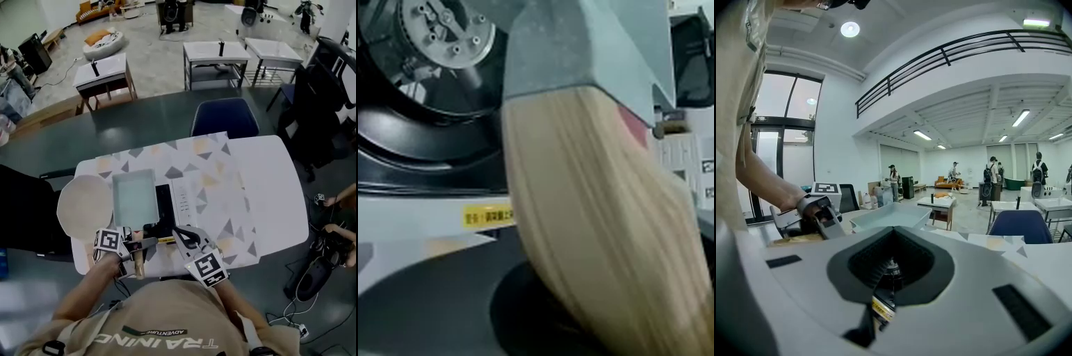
[request] the depth at pixel (707,114)? No need to be exact.
[reply] approx. 244 centimeters
[request] how far between pixel (693,174) and pixel (679,69)
No need to be exact.
[reply] approx. 193 centimeters
[request] What's the 3D distance pixel (686,60) to pixel (707,114)? No need to be exact.
[reply] approx. 203 centimeters
[request] Please determine how far apart pixel (710,162) and pixel (704,74) are. No need to be exact.
[reply] approx. 199 centimeters
